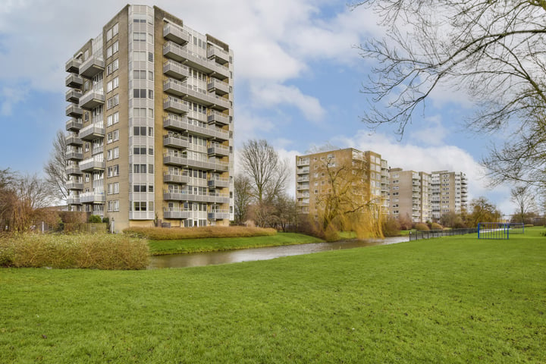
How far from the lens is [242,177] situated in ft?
205

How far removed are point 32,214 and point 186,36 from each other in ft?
101

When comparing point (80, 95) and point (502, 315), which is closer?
point (502, 315)

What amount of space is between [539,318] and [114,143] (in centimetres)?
4464

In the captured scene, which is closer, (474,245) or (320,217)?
(474,245)

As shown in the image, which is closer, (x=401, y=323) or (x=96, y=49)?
(x=401, y=323)

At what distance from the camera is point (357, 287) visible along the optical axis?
8.78 meters

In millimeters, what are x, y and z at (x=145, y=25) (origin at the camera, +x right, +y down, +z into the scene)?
(-15969, -19571, 40000)

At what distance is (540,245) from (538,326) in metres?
20.5

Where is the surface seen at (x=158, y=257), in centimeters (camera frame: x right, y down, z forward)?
(-927, 613, 2598)

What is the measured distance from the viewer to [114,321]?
237 inches

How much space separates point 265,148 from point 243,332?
171 feet

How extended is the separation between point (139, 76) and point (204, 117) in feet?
35.0

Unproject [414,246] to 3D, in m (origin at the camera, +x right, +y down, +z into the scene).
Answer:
(10.18, 4.67, 23.05)

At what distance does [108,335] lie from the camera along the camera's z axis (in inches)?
211

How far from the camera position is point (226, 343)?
5047mm

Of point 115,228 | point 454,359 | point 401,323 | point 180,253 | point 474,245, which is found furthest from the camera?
point 115,228

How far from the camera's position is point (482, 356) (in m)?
4.64

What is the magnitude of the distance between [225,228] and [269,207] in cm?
1342

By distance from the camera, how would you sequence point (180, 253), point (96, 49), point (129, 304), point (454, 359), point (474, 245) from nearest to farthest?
point (454, 359)
point (129, 304)
point (474, 245)
point (180, 253)
point (96, 49)

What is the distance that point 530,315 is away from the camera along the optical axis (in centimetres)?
638

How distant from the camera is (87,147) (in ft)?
157

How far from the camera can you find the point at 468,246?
21.9 meters
